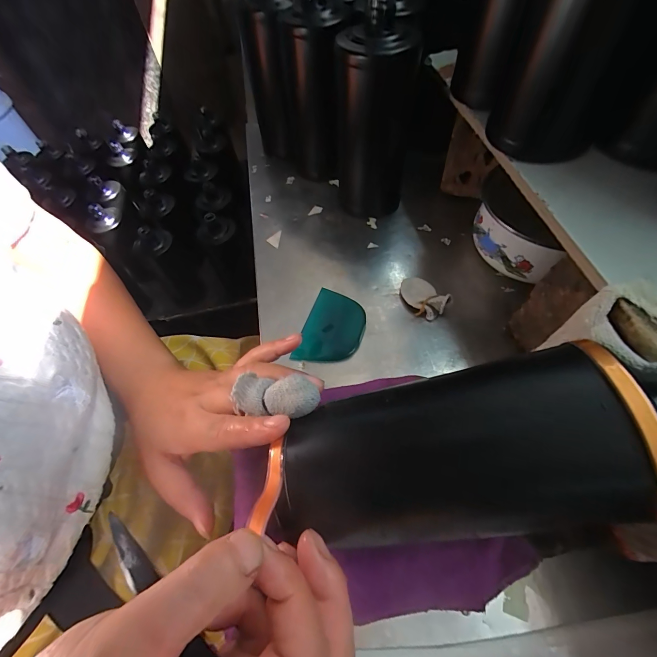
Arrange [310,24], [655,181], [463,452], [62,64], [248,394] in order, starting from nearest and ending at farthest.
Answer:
[463,452], [248,394], [655,181], [310,24], [62,64]

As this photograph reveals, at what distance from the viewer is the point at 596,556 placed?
0.219m

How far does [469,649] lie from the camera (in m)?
0.203

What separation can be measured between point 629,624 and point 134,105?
191.5 cm

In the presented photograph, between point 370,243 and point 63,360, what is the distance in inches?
12.02

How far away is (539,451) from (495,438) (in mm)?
17

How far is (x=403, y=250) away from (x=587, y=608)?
327 mm

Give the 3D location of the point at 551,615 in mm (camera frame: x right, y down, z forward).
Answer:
(144, 185, 209)

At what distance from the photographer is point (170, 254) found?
704 millimetres

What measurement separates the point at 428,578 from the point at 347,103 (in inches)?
15.99

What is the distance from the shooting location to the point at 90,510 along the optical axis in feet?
0.730

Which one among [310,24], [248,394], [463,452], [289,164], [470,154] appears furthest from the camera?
[289,164]

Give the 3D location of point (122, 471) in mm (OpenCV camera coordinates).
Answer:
(-169, 117, 266)

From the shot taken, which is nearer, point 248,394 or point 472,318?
point 248,394

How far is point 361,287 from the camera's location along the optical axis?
1.161 ft

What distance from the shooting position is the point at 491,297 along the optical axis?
344mm

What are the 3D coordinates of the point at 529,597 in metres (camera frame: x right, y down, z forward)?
(0.132, 0.177, 0.214)

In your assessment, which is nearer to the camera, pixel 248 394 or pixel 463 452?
pixel 463 452

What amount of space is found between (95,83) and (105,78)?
0.142 feet

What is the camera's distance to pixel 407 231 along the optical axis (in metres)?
0.388

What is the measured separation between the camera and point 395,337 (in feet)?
1.049

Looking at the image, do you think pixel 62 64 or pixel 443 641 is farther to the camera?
pixel 62 64

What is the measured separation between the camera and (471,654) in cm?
20.2
